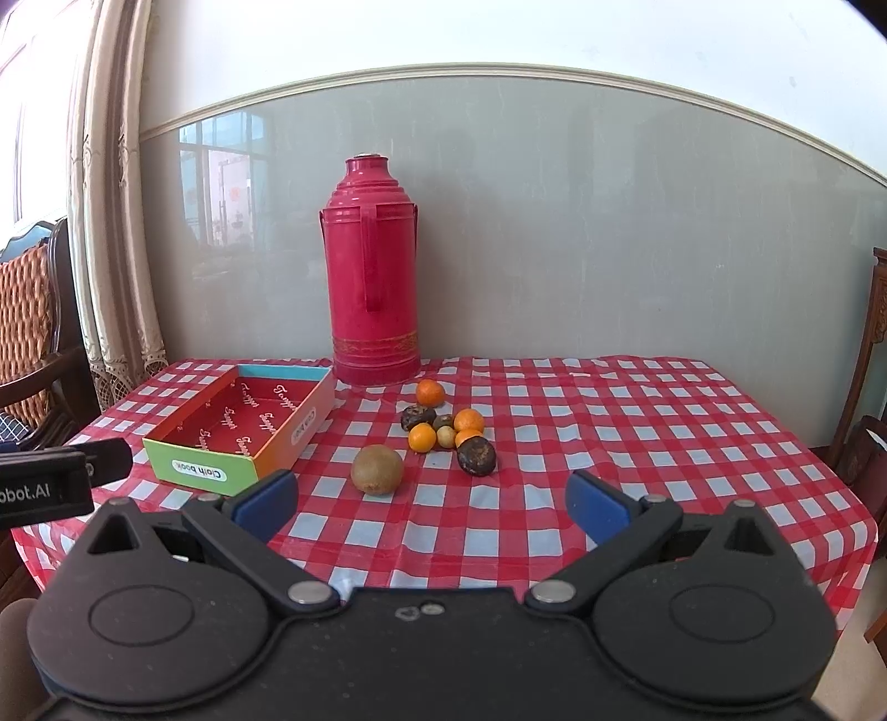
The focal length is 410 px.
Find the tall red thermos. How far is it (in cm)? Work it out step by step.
Position in the image: (376, 272)
Edge pixels: (327, 272), (416, 266)
Span in pixels = sqrt((416 - 327)**2 + (272 - 266)**2) = 89 px
True span ~ 13.9 cm
Distance = focal length * true span / span in pixels = 410 * 13.9 / 89 = 64.0 cm
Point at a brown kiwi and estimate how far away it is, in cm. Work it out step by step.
Position in the image: (377, 469)
Edge pixels: (352, 463), (402, 476)
Span in pixels = sqrt((402 - 352)**2 + (476 - 463)**2) = 52 px
True span ~ 5.3 cm
Distance = focal length * true span / span in pixels = 410 * 5.3 / 52 = 41.8 cm
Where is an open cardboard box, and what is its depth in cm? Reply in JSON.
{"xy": [250, 416], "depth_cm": 55.6}
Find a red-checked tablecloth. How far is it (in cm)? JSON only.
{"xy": [638, 422], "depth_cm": 51.8}
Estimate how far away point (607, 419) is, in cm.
52.9
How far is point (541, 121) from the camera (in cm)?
61.1
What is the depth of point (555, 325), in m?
0.746
